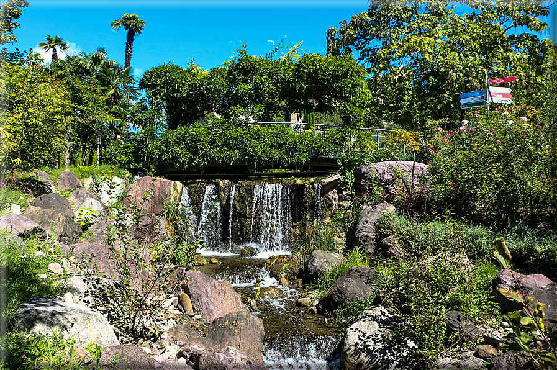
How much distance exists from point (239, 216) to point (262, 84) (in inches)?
299

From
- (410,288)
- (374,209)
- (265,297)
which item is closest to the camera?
(410,288)

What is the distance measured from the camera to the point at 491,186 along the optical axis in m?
7.48

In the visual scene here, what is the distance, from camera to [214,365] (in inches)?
146

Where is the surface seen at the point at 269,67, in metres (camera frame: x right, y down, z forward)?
(-0.47, -5.96, 17.08)

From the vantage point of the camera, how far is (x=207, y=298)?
580 centimetres

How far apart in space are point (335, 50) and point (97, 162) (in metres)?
14.5

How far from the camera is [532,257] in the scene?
21.2 ft

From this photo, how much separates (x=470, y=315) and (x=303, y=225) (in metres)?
7.56

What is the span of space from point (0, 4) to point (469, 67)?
1678cm

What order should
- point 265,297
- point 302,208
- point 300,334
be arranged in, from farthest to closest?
1. point 302,208
2. point 265,297
3. point 300,334

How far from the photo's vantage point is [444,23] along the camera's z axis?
16.9 metres

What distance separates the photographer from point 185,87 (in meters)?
17.4

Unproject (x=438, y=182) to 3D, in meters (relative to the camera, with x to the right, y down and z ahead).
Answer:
(4.31, -0.08, 9.11)

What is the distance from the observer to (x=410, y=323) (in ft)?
14.0

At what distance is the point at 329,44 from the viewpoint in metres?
19.7

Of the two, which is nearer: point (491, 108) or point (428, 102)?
point (491, 108)

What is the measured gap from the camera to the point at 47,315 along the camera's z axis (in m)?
3.42

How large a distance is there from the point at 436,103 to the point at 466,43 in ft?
9.62

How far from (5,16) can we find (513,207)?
10107 mm

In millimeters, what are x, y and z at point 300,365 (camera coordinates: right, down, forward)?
(355, 2877, 5355)

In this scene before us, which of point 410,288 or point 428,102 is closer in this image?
point 410,288

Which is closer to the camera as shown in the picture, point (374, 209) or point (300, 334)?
point (300, 334)
